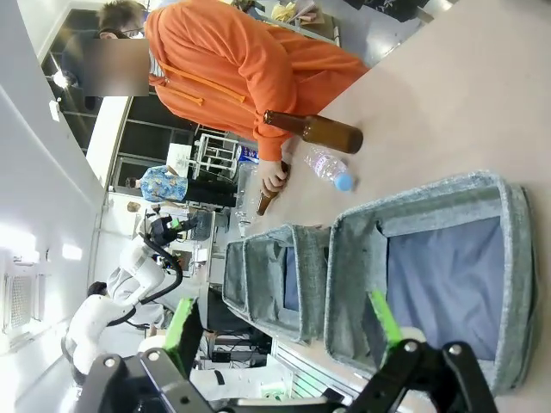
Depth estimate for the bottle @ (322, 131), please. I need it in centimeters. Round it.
54
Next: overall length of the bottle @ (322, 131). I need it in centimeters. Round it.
19
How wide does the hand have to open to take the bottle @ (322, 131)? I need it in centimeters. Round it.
5
